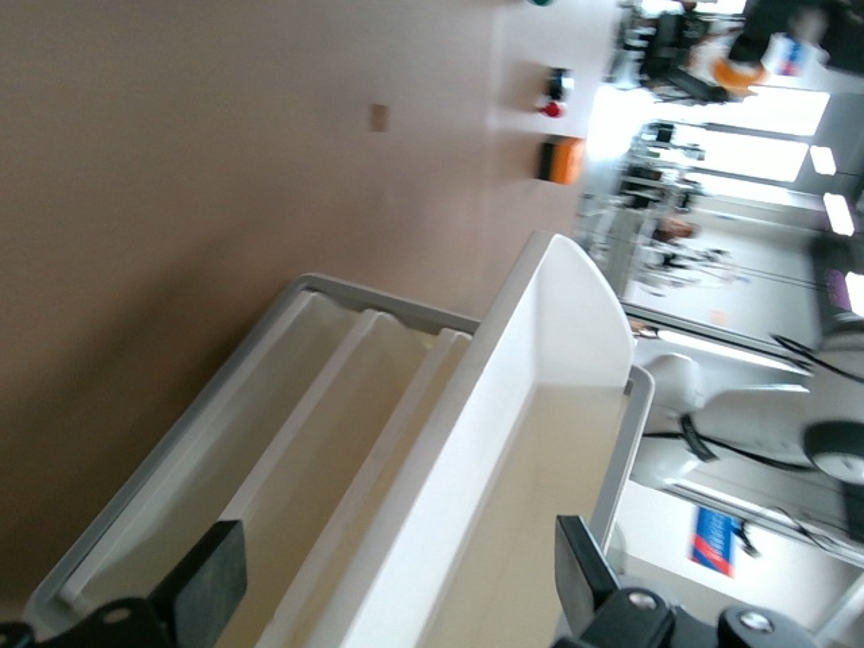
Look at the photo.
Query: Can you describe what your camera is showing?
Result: A pale, grey-rimmed plastic container with long ridges and a raised white panel sits on a brown surface, with a few small objects and a bright, cluttered room behind it.
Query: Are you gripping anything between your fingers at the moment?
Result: No, my fingers are spread apart and don't appear to be gripping anything.
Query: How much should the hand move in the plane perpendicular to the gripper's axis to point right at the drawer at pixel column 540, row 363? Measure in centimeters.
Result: Right: 7.6cm, up: 2.6cm.
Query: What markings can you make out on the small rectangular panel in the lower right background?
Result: It has areas of blue and red with some pale markings.
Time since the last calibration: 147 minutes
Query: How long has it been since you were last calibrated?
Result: 147 minutes
